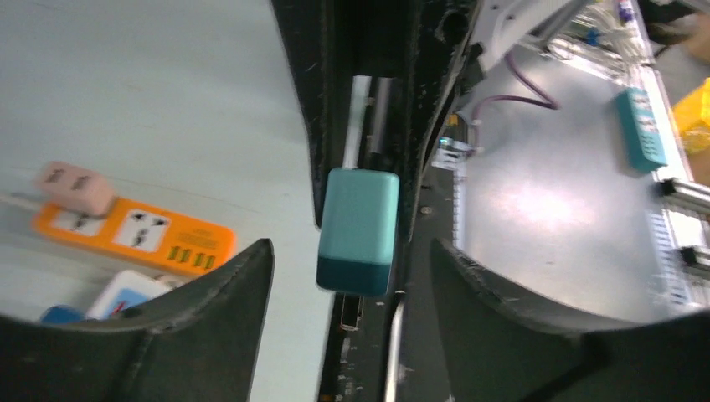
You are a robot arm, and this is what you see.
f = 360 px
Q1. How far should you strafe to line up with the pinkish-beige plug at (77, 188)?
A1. left 8.5 inches

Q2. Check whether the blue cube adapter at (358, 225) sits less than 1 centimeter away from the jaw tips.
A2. no

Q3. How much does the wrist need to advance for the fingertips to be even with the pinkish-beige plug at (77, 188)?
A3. about 4.1 inches

